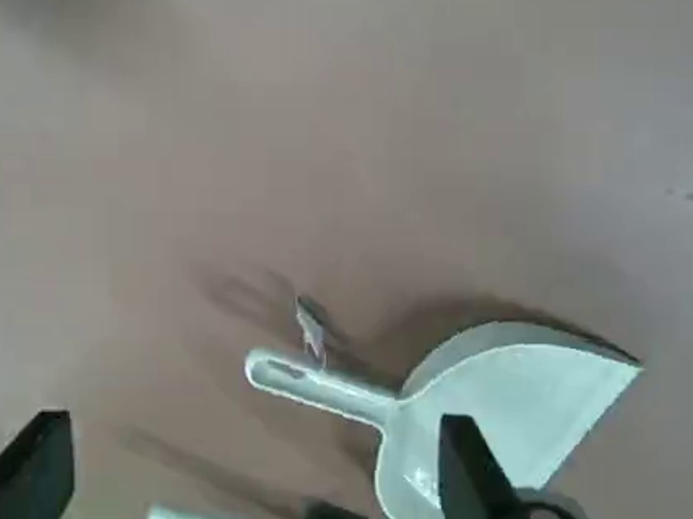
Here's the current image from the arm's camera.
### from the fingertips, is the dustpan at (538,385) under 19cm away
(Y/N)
N

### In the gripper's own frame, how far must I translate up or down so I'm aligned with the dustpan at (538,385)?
down: 12.9cm

